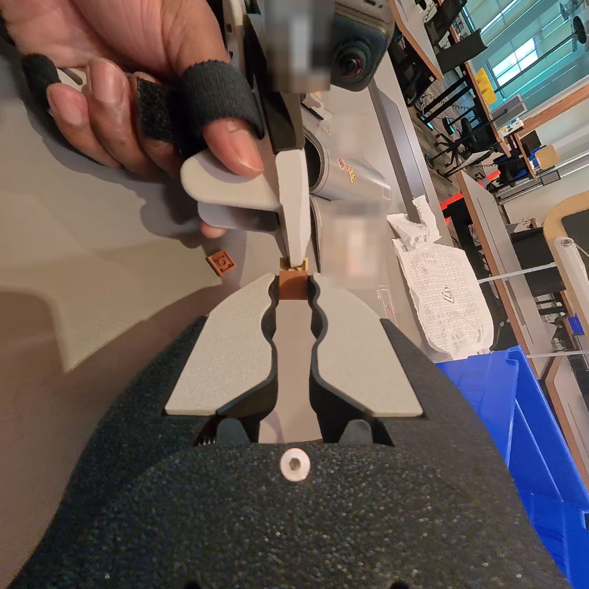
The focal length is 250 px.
[request] Guess how far pixel (209, 259) is from the lens.
[reply] roughly 0.179 m
[request] How far into the scene is pixel (82, 341), counting from the camera?
[reply] roughly 0.128 m
[request] i need the depth for pixel (13, 26)
[reply] roughly 0.111 m
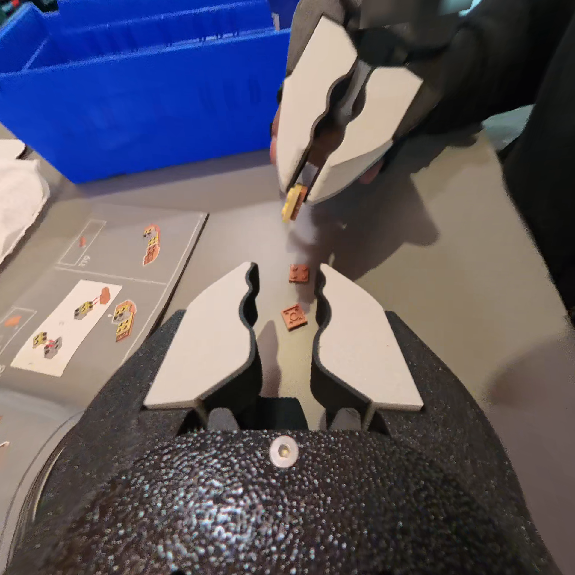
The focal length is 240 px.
[request] Guess how far pixel (421, 185) is from the lens.
[reply] roughly 0.248 m
[request] How far into the scene is pixel (290, 325), counting from the camera?
[reply] roughly 0.181 m
[request] i need the depth for pixel (255, 251)
[reply] roughly 0.220 m
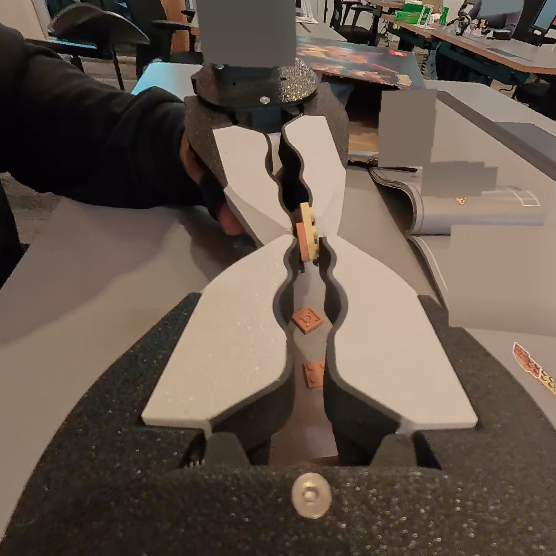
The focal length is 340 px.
[request] Guess how far pixel (5, 239) is from the lens.
[reply] roughly 0.264 m
[request] How far into the scene is pixel (125, 77), counting from the camera?
[reply] roughly 2.893 m
[request] i need the depth for pixel (194, 379)
[reply] roughly 0.074 m
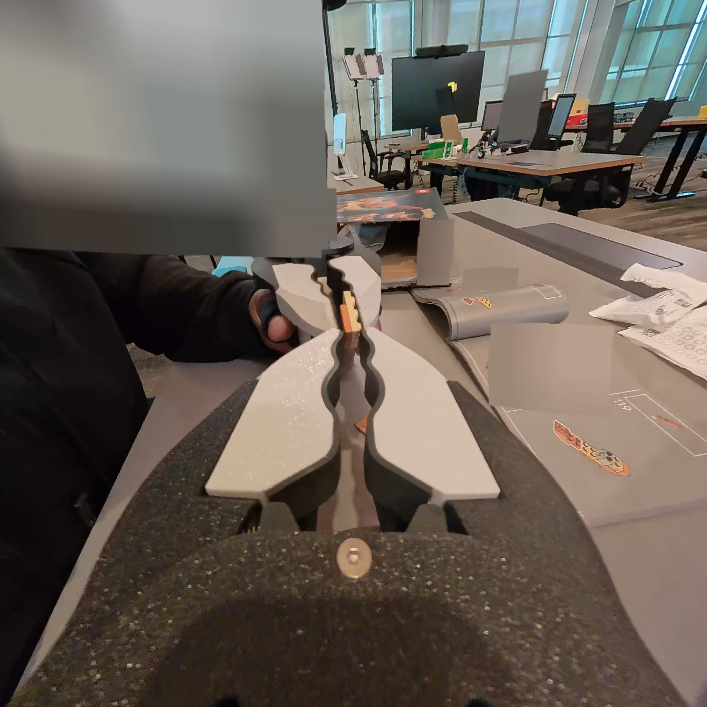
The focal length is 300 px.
[request] Guess how far pixel (688, 103) is from the lens.
[reply] roughly 4.860 m
[request] How far into the scene is pixel (700, 12), counting from the camera?
[reply] roughly 4.693 m
[request] i need the depth for pixel (357, 528)
[reply] roughly 0.184 m
